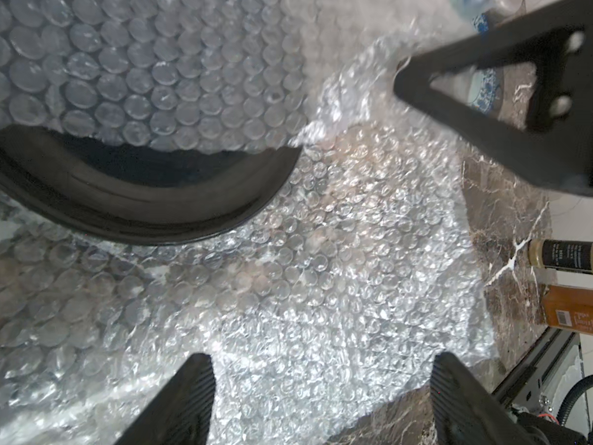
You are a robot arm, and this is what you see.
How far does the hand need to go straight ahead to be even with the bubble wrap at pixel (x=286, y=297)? roughly 3.2 in
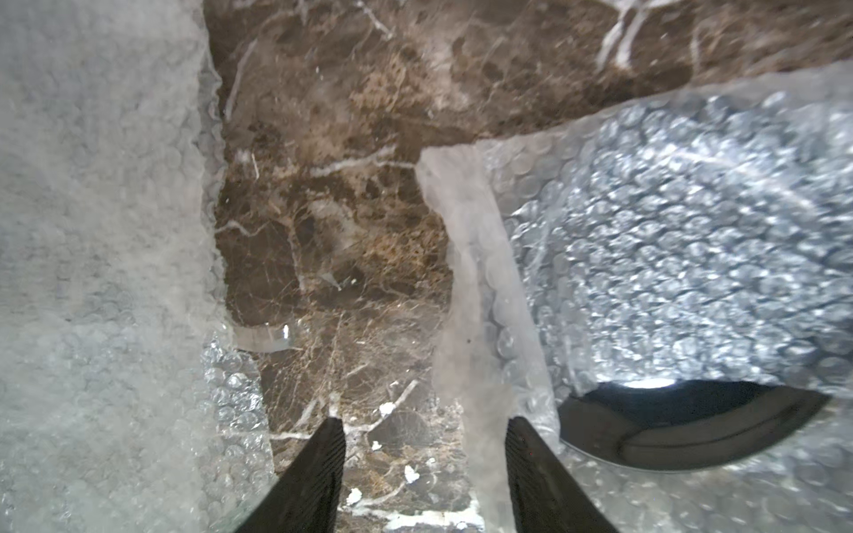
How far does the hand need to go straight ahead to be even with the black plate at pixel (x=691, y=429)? roughly 0.9 in
